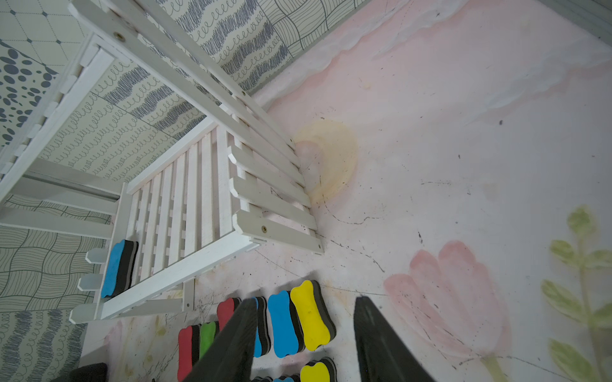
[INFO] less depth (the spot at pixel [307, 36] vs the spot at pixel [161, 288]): the spot at pixel [161, 288]
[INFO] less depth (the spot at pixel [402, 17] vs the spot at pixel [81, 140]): the spot at pixel [402, 17]
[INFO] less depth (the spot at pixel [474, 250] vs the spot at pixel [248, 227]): the spot at pixel [248, 227]
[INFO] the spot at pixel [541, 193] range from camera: 21.5cm
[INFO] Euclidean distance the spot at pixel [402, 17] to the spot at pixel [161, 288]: 53.2cm
